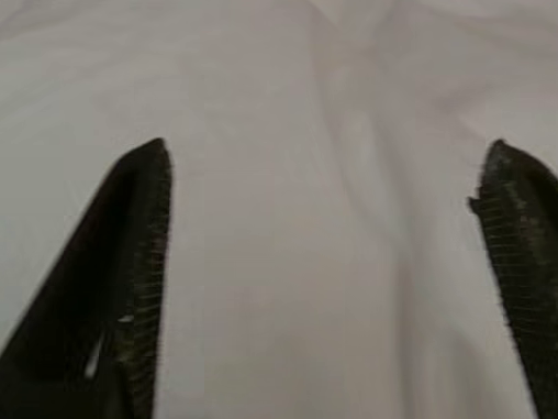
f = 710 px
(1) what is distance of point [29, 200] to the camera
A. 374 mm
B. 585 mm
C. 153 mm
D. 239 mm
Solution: D. 239 mm
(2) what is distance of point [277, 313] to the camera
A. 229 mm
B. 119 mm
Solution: A. 229 mm
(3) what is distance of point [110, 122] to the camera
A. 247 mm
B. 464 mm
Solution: A. 247 mm
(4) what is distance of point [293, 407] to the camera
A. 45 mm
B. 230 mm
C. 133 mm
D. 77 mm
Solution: B. 230 mm
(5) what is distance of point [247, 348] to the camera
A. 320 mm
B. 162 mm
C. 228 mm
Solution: C. 228 mm
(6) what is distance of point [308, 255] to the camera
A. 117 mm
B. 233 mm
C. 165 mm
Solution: B. 233 mm
